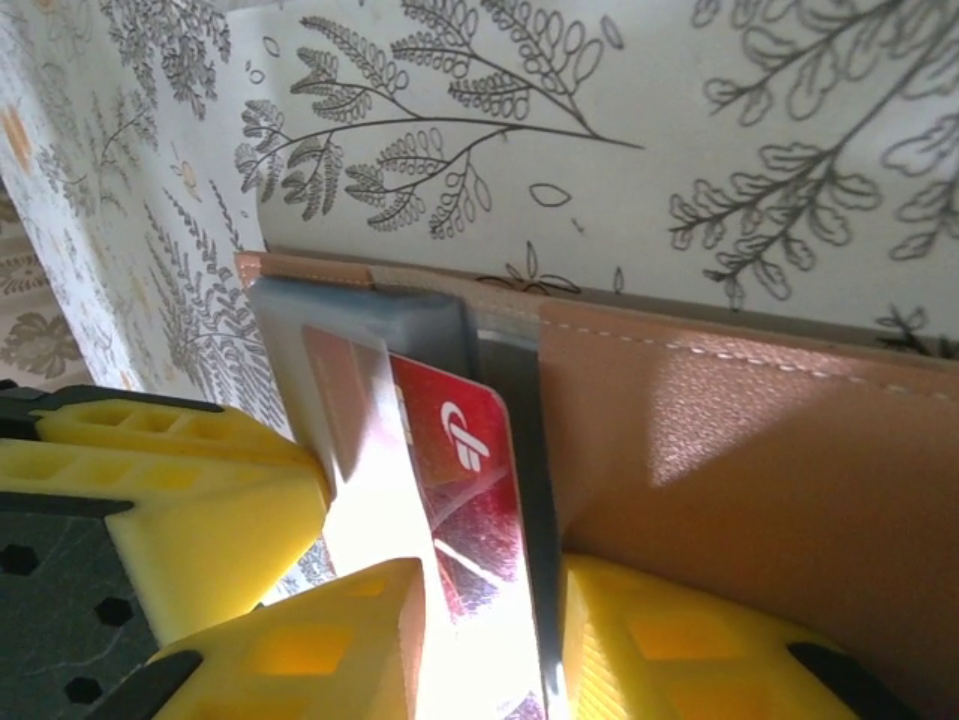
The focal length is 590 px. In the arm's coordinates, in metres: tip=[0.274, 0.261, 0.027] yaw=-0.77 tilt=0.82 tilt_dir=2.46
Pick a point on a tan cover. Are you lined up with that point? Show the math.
Tan cover: at (773, 473)
Where the gripper would land if it went straight down: (494, 580)
Error right in the picture ≈ 0.032 m
Error up in the picture ≈ 0.035 m
Picture right, in the arm's axes = (cos(yaw), sin(yaw)) = (cos(-0.77), sin(-0.77)) = (0.718, -0.696)
Picture up, in the arm's axes = (-sin(yaw), cos(yaw)) = (0.696, 0.718)
Move = error right · picture right + error up · picture up = 0.032 · (0.718, -0.696) + 0.035 · (0.696, 0.718) = (0.047, 0.003) m
New position = tip + move = (0.274, 0.261) + (0.047, 0.003) = (0.321, 0.264) m
Length of the move = √(0.047² + 0.003²) = 0.047 m
Lined up (within 0.02 m)? 0.047 ≥ 0.02, so no
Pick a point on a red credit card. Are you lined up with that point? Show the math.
Red credit card: at (457, 420)
Where the gripper would land if it went straight down: (494, 580)
Error right in the picture ≈ -0.007 m
Error up in the picture ≈ 0.028 m
Picture right, in the arm's axes = (cos(yaw), sin(yaw)) = (cos(-0.77), sin(-0.77)) = (0.718, -0.696)
Picture up, in the arm's axes = (-sin(yaw), cos(yaw)) = (0.696, 0.718)
Move = error right · picture right + error up · picture up = -0.007 · (0.718, -0.696) + 0.028 · (0.696, 0.718) = (0.014, 0.025) m
New position = tip + move = (0.274, 0.261) + (0.014, 0.025) = (0.288, 0.286) m
Length of the move = √(0.014² + 0.025²) = 0.029 m
Lined up (within 0.02 m)? 0.029 ≥ 0.02, so no
